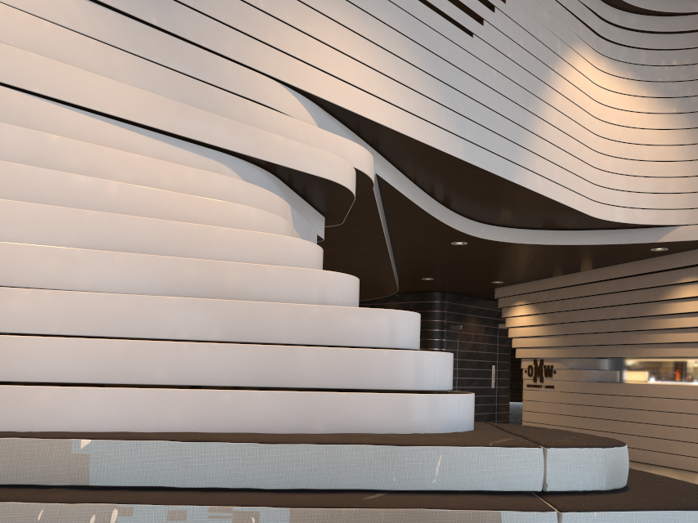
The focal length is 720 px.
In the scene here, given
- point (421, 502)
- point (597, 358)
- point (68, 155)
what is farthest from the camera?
point (597, 358)

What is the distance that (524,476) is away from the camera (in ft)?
8.20

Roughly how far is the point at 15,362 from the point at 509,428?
83.2 inches

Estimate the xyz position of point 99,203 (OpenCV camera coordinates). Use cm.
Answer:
(-110, -25, 323)

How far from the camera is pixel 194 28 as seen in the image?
4030 millimetres

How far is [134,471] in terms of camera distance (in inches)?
93.0

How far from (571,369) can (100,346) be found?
9.81 meters

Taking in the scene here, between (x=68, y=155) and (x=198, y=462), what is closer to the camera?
(x=198, y=462)

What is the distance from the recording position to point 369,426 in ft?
9.20

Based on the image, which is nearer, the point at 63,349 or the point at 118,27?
the point at 63,349

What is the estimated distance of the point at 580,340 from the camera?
1085 cm

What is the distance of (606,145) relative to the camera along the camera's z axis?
26.7ft

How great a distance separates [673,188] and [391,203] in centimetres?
356

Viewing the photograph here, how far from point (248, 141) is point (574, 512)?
2718 millimetres

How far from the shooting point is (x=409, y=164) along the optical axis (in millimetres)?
6167

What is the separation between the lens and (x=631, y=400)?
990cm

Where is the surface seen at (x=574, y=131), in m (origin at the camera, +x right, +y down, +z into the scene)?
(2.31, -1.31, 7.62)

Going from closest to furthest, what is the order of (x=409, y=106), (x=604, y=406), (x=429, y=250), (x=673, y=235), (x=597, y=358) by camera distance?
1. (x=409, y=106)
2. (x=673, y=235)
3. (x=429, y=250)
4. (x=604, y=406)
5. (x=597, y=358)

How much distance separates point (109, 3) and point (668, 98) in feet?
22.1

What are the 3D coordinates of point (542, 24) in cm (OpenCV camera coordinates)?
(184, -224, 721)

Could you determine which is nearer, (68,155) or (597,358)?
(68,155)

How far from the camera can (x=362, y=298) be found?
13752 millimetres

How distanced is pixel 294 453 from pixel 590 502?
1025 mm
